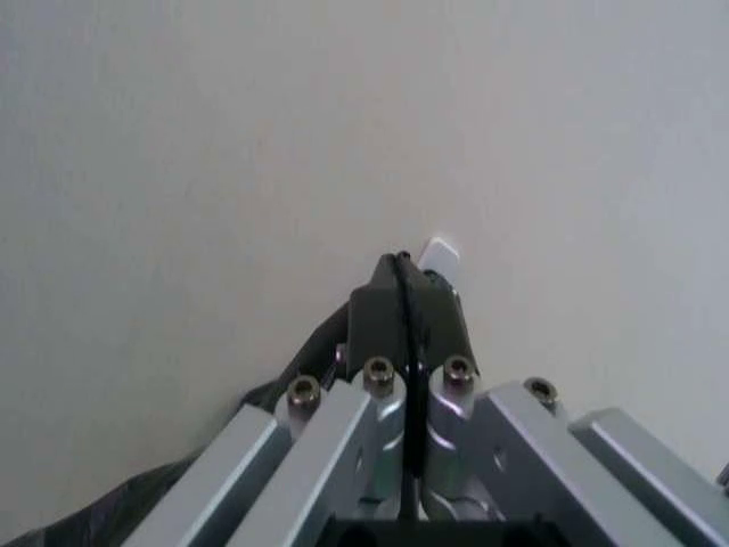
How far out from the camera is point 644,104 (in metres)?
0.498

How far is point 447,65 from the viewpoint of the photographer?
0.348 metres

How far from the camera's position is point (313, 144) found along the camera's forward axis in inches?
12.49

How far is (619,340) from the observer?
0.724m

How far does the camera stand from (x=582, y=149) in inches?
18.75

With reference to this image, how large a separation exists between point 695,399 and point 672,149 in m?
0.602

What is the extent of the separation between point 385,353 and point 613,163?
0.556 metres

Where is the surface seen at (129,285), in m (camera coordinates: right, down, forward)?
(-0.182, 0.008, 0.288)

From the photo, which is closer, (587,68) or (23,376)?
(23,376)

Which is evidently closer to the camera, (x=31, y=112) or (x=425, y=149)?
(x=31, y=112)

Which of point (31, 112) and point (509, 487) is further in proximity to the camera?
point (31, 112)

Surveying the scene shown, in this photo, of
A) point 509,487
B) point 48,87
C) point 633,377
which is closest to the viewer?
point 509,487

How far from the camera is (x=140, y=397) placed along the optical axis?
32.2cm

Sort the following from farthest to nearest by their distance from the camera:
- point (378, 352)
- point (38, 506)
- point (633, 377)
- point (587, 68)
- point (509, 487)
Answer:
point (633, 377) > point (587, 68) > point (38, 506) > point (378, 352) > point (509, 487)

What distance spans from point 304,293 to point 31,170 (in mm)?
212

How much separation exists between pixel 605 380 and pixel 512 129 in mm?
561

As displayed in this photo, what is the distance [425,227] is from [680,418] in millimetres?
927

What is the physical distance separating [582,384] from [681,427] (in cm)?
43.2

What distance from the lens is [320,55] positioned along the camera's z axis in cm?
29.4

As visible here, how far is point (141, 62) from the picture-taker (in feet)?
0.802

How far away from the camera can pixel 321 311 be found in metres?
0.380

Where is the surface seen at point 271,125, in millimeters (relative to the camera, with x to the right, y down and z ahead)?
(-72, -88, 296)

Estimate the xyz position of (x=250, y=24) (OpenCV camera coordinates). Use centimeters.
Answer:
(-8.0, -13.3, 26.5)
